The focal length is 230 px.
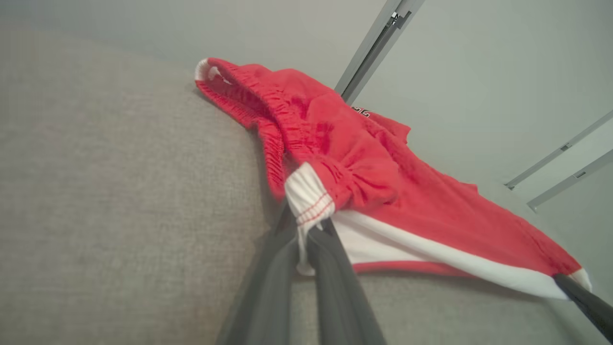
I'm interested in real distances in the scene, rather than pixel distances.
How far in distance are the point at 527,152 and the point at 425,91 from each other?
0.633 meters

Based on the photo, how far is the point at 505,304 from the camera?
177 mm

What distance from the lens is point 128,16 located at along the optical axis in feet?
1.216

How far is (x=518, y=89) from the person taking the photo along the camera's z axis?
2.126 feet

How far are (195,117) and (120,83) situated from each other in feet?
0.173

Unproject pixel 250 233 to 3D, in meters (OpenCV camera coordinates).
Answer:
(-0.027, 0.025, 0.118)

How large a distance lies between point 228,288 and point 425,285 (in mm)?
123

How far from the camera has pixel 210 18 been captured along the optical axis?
1.315 feet

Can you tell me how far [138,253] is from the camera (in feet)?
0.293

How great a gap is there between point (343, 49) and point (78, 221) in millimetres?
528

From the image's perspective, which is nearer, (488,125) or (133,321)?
(133,321)

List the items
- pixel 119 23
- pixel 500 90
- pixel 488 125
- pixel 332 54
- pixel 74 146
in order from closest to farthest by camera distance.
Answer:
pixel 74 146, pixel 119 23, pixel 332 54, pixel 500 90, pixel 488 125

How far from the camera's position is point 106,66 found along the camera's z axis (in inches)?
6.26

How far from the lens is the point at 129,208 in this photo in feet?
0.325

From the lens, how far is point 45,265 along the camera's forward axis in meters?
0.073

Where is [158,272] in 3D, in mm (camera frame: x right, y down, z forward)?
(-56, 34, 88)

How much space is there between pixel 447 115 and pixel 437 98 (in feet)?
0.274

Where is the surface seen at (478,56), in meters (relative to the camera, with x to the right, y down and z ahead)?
(0.419, -0.305, 0.551)

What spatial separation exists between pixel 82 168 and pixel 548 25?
34.08 inches

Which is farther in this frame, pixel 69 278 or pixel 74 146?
pixel 74 146

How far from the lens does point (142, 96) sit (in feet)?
0.502

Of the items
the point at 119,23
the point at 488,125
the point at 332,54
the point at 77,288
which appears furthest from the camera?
the point at 488,125
